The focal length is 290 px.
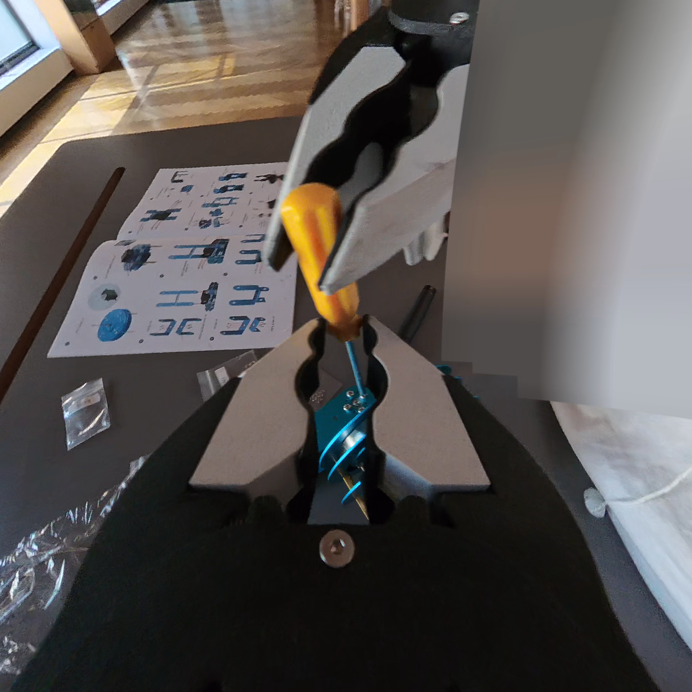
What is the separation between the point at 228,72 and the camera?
410.2cm

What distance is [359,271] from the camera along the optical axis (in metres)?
0.092

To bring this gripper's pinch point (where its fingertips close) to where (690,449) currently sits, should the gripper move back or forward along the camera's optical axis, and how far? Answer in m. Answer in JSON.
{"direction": "forward", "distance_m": 0.038}

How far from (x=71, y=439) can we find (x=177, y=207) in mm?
382

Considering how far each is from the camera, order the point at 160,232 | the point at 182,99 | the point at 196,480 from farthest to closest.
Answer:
the point at 182,99 → the point at 160,232 → the point at 196,480

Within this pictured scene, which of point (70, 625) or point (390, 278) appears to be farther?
point (390, 278)

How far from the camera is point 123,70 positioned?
14.301 feet

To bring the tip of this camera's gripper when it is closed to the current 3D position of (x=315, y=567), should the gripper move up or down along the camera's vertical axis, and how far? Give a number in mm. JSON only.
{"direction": "down", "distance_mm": 51}

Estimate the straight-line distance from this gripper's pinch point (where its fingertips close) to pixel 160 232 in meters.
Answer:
0.442

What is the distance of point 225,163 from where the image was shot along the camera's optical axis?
562 mm

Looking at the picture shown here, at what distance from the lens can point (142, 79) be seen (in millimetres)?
4120

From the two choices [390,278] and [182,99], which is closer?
[390,278]

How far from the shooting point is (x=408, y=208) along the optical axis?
0.088 metres

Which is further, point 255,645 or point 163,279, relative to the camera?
point 163,279

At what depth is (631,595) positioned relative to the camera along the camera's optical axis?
20.6cm

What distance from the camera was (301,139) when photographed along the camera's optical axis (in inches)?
4.13

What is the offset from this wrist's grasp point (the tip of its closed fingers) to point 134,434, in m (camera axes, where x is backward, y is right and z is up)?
(-0.131, -0.207, -0.101)

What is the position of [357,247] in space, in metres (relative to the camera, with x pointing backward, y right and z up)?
(-0.087, 0.003, 0.030)

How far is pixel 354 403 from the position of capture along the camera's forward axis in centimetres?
20.3

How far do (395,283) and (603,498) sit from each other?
286 mm

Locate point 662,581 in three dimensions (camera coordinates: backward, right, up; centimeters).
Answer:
(-18.5, 20.2, -15.0)

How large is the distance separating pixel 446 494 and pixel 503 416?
254mm

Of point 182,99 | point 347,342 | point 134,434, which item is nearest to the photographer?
point 347,342

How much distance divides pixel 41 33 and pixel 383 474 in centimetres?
717.4

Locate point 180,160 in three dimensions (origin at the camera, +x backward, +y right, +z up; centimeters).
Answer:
(-57.6, -32.8, 36.8)

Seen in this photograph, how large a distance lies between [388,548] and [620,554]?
288mm

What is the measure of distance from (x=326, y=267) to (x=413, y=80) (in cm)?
10.5
